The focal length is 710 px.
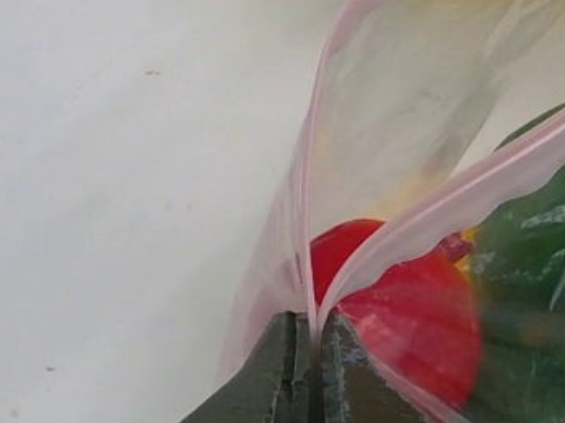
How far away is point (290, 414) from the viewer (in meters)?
0.093

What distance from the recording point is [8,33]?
61.1cm

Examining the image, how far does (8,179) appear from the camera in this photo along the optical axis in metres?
0.543

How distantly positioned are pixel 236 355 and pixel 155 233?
0.111 metres

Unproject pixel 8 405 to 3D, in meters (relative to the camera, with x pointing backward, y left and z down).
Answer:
(-0.466, 0.178, 0.127)

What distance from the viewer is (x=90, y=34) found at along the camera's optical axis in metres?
0.589

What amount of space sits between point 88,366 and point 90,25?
286 millimetres

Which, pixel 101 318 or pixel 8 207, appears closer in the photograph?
pixel 101 318

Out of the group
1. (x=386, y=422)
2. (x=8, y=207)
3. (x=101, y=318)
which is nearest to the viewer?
(x=386, y=422)

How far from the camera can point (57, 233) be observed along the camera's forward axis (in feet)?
1.685

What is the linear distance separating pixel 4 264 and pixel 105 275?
0.080 meters

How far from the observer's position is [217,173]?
1.661 ft

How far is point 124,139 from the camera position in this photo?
53.6 cm

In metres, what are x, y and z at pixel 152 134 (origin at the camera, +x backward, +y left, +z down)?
(-0.532, 0.095, -0.056)

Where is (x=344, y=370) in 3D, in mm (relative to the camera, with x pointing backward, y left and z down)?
(-106, -9, 24)

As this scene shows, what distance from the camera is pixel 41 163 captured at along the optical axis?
544 mm

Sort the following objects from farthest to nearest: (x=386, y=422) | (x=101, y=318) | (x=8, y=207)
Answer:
1. (x=8, y=207)
2. (x=101, y=318)
3. (x=386, y=422)

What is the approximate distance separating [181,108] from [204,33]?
69mm

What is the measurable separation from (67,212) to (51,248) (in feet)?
0.093

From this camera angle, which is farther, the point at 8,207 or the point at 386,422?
the point at 8,207

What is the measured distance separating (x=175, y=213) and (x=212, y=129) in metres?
0.070

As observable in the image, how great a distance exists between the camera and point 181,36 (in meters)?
0.567
